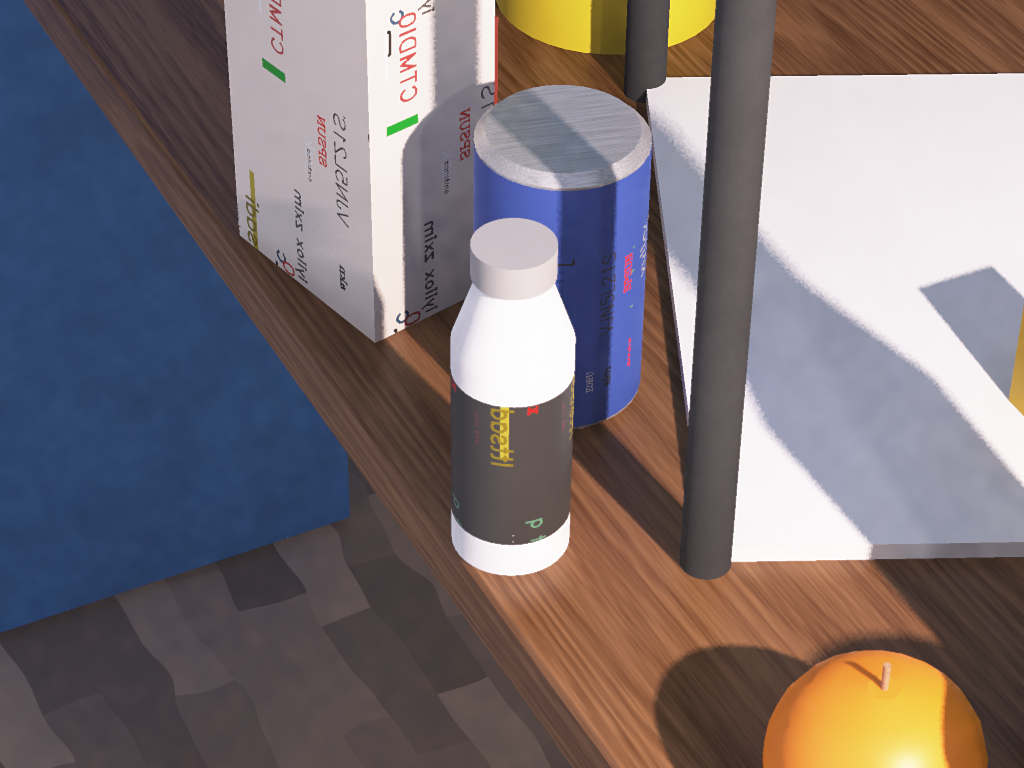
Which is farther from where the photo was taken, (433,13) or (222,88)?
(222,88)

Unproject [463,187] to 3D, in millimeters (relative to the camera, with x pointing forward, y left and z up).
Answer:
(1110, 19, 78)

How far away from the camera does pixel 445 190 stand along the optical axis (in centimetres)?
110.4

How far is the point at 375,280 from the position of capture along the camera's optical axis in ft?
3.622

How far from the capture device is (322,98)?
107.6cm

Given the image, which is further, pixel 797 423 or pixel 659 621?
pixel 797 423

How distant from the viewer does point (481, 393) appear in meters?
0.969

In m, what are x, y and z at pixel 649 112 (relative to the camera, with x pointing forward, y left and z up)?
(1.243, -0.061, 0.121)

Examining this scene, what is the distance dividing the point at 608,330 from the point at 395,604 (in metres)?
1.156

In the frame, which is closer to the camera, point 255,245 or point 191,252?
point 255,245

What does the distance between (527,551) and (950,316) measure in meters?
0.226

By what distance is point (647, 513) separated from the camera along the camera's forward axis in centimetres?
104.7

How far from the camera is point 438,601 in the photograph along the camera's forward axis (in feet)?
7.183

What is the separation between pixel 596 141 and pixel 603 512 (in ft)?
0.458

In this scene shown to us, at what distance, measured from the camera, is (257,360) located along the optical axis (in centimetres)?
211.3

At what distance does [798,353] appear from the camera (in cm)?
111.0

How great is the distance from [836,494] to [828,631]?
0.067m

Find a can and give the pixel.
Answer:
(593,216)
